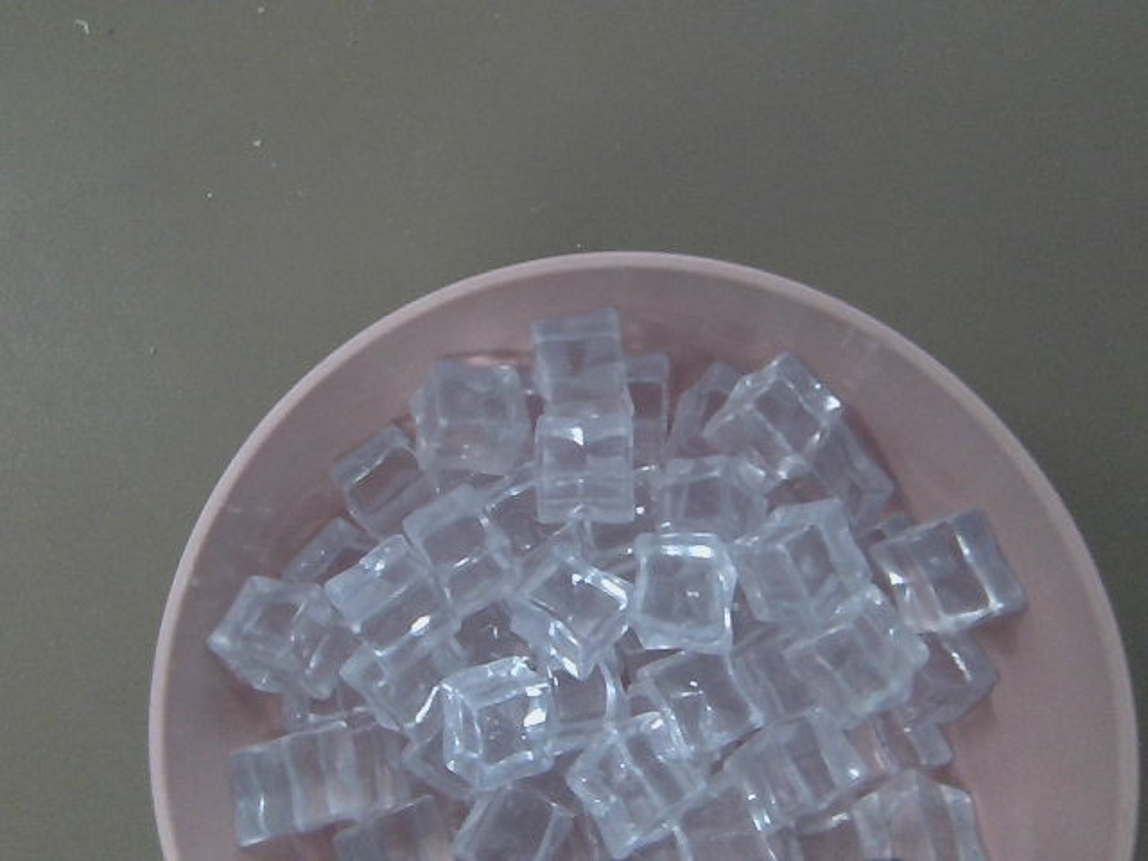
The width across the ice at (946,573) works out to 1.0 inches.
